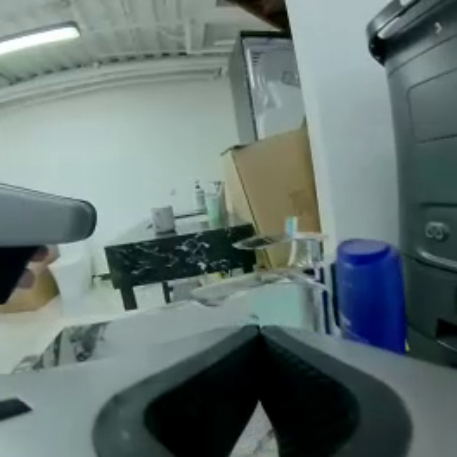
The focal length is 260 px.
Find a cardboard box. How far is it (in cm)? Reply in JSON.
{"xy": [270, 175], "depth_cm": 84.5}
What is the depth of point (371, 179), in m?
0.77
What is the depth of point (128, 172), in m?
3.06
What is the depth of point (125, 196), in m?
3.06
